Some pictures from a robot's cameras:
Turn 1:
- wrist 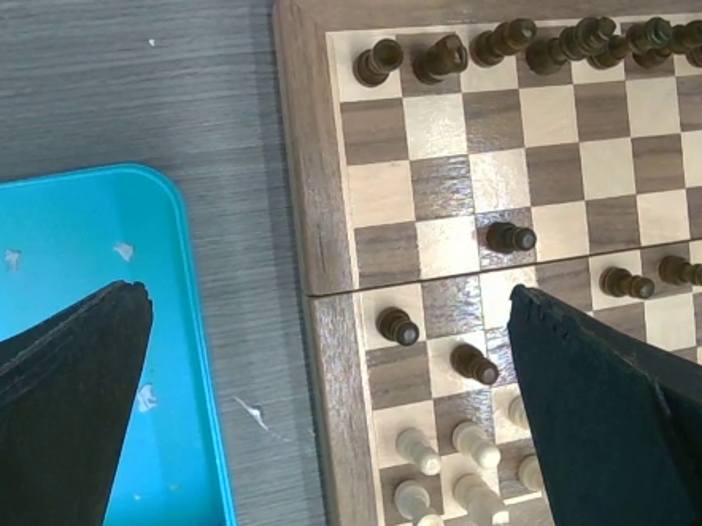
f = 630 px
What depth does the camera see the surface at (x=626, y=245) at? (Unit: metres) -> 0.327 meters.
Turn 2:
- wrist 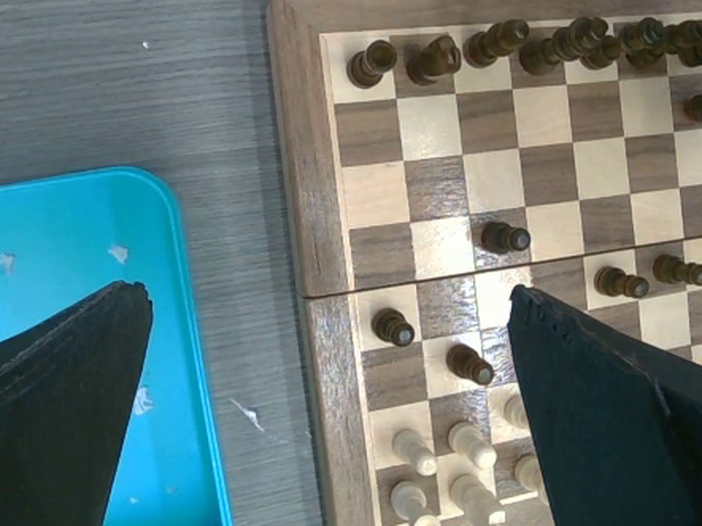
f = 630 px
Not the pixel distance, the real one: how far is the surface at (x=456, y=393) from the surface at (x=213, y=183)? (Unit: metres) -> 0.158 meters.
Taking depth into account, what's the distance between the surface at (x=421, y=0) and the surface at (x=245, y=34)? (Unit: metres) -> 0.087 meters.
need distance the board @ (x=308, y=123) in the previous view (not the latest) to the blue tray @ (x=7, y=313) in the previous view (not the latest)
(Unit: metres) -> 0.163 meters.
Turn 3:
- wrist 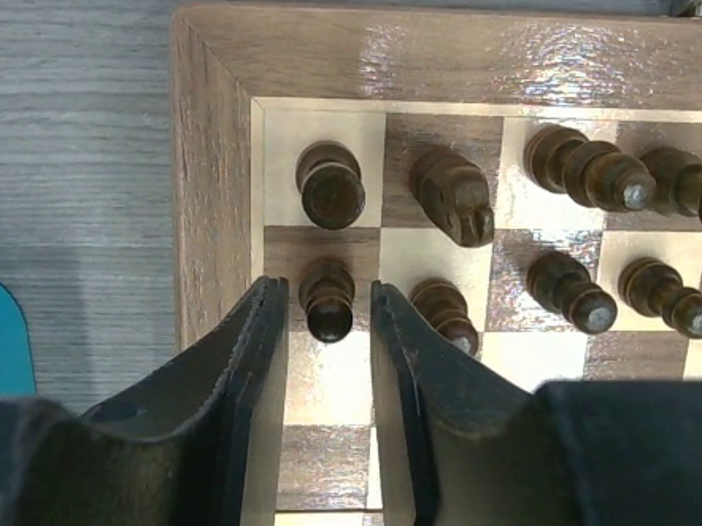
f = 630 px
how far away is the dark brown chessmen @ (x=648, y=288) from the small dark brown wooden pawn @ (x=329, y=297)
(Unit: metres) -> 0.084 meters.
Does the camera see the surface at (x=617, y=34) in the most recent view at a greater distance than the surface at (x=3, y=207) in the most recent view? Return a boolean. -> False
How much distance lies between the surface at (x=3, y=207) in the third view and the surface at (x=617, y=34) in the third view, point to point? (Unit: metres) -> 0.176 meters.
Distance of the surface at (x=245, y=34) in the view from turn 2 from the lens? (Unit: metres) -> 0.298 meters.
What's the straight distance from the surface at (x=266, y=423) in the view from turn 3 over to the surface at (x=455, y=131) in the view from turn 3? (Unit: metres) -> 0.090 meters.
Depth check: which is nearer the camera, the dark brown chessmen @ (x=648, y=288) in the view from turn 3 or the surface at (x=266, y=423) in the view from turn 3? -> The surface at (x=266, y=423) in the view from turn 3.
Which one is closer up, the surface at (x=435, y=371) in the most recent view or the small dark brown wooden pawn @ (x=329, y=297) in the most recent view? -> The surface at (x=435, y=371) in the most recent view.
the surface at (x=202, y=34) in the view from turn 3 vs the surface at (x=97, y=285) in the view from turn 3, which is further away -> The surface at (x=97, y=285) in the view from turn 3.
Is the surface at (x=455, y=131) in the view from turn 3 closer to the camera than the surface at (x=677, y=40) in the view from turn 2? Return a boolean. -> True
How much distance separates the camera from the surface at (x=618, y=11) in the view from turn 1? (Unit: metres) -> 0.314 meters.
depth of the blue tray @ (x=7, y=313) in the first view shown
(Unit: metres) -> 0.283 meters.
